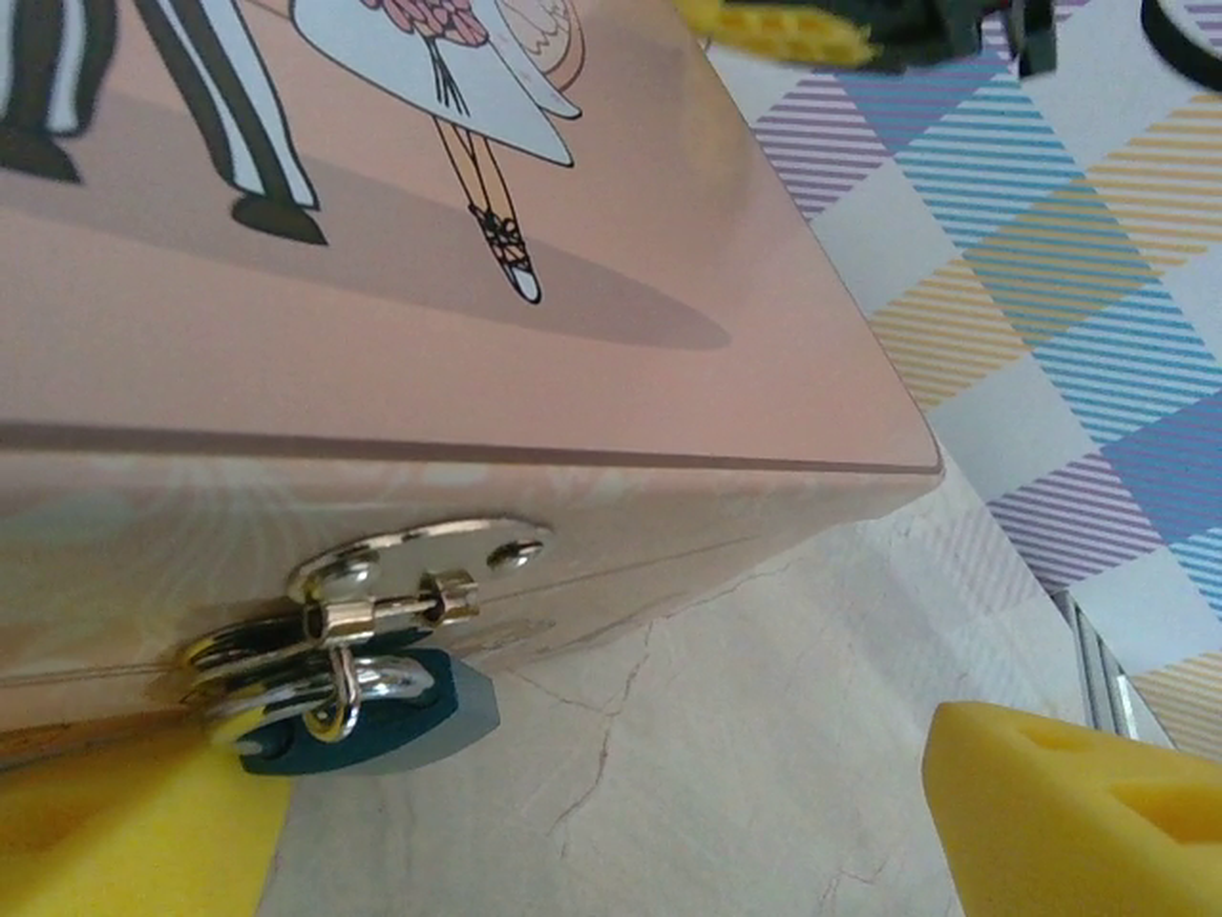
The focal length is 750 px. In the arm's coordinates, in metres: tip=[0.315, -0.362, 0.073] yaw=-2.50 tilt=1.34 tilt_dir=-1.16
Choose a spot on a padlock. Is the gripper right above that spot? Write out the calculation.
Padlock: at (392, 703)
Spot straight below the gripper: (381, 851)
Gap right in the picture: about -0.029 m
Gap up in the picture: about -0.003 m
Picture right, in the arm's axes = (cos(yaw), sin(yaw)) = (cos(-2.50), sin(-2.50)) = (-0.801, -0.598)
Picture up, in the arm's axes = (-sin(yaw), cos(yaw)) = (0.598, -0.801)
Move = gap right * picture right + gap up * picture up = -0.029 * (-0.801, -0.598) + (-0.003) * (0.598, -0.801) = (0.021, 0.020) m
New position = tip + move = (0.315, -0.362) + (0.021, 0.020) = (0.336, -0.342) m
Length of the move = sqrt(0.021^2 + 0.020^2) = 0.029 m
Lined up (within 0.02 m)? 0.029 >= 0.02, so no
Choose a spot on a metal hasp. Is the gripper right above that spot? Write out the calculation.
Metal hasp: at (411, 554)
Spot straight below the gripper: (381, 851)
Gap right in the picture: about -0.040 m, after correcting for the viewing angle (in raw pixels, the point is right of the landing spot)
Gap up in the picture: about -0.001 m
Picture right, in the arm's axes = (cos(yaw), sin(yaw)) = (cos(-2.50), sin(-2.50)) = (-0.801, -0.598)
Picture up, in the arm's axes = (-sin(yaw), cos(yaw)) = (0.598, -0.801)
Move = gap right * picture right + gap up * picture up = -0.040 * (-0.801, -0.598) + (-0.001) * (0.598, -0.801) = (0.031, 0.025) m
New position = tip + move = (0.315, -0.362) + (0.031, 0.025) = (0.346, -0.337) m
Length of the move = sqrt(0.031^2 + 0.025^2) = 0.040 m
Lined up (within 0.02 m)? 0.040 >= 0.02, so no
